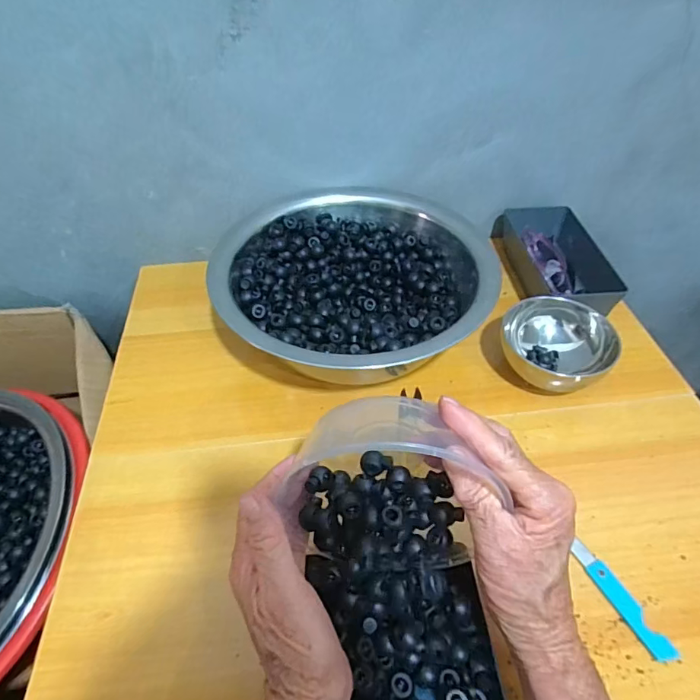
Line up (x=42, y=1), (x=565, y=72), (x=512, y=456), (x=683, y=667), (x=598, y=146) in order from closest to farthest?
(x=512, y=456)
(x=683, y=667)
(x=42, y=1)
(x=565, y=72)
(x=598, y=146)

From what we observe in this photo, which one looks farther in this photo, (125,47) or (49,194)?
(49,194)

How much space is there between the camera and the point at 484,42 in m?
0.500

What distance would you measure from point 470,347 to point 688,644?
305 mm

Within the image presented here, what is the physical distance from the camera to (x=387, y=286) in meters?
0.572

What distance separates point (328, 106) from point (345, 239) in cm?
14.3

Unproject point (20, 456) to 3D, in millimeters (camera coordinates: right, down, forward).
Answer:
(-354, 115, 521)

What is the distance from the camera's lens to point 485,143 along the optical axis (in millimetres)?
578

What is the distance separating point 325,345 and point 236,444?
0.126 meters

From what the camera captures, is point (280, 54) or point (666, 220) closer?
point (280, 54)

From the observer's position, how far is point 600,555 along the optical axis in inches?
15.21

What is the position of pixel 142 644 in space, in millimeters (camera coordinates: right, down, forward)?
(-147, 208, 343)

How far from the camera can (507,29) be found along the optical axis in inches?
19.39

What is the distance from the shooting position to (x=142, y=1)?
43.8 centimetres

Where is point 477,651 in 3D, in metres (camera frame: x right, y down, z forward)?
(0.085, 0.201, 0.323)

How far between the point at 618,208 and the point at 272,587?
67.2 cm

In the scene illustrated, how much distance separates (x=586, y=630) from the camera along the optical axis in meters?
0.350

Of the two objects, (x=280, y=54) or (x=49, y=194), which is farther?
(x=49, y=194)

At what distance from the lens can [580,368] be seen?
0.493 meters

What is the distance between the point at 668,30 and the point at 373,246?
379 millimetres

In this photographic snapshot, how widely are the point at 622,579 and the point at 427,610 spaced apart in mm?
164

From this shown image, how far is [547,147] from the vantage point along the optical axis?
1.948 ft

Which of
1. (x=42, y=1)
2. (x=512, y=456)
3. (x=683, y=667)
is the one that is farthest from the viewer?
(x=42, y=1)
